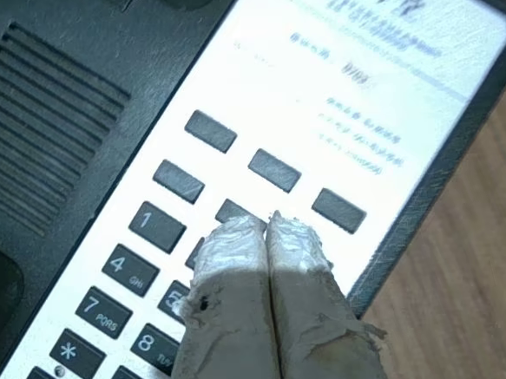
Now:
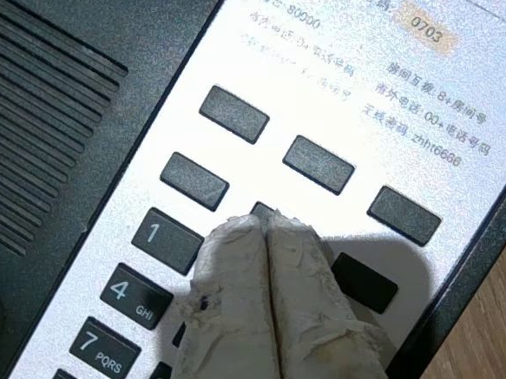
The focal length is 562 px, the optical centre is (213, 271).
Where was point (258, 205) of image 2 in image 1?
[227, 201]
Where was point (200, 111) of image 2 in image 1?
[185, 128]
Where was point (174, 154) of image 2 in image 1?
[164, 161]
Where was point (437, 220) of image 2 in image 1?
[363, 214]
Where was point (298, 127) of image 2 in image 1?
[259, 142]
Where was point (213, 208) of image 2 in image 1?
[192, 202]
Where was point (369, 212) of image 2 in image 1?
[312, 207]
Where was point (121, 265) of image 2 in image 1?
[119, 245]
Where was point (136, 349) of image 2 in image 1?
[129, 311]
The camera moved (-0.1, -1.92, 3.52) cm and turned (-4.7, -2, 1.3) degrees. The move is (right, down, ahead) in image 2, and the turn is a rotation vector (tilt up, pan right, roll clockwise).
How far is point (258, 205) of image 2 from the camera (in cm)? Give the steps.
Match in image 1: (227, 201)
Lens distortion: small
With the camera's turn undone = (227, 201) rotated by (4.7, 2, -1.3) degrees = (245, 153)
Shift in y = 153 − 205 = -52 px
Pixels from centre = 153 − 271 = -118 px
Depth = (focal length × move down − pixels from centre × move ahead) / shift = (562 × (-1.92) − (-118) × 3.52) / (-52) = (-1079.04 − (-415.36)) / (-52) = -663.68 / (-52) = 12.8 cm
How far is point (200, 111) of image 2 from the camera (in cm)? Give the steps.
Match in image 1: (185, 128)
Lens distortion: small
With the camera's turn undone = (185, 128) rotated by (4.7, 2, -1.3) degrees = (200, 78)
Shift in y = 78 − 111 = -33 px
Pixels from centre = 78 − 271 = -193 px
Depth = (focal length × move down − pixels from centre × move ahead) / shift = (562 × (-1.92) − (-193) × 3.52) / (-33) = (-1079.04 − (-679.36)) / (-33) = -399.68 / (-33) = 12.1 cm
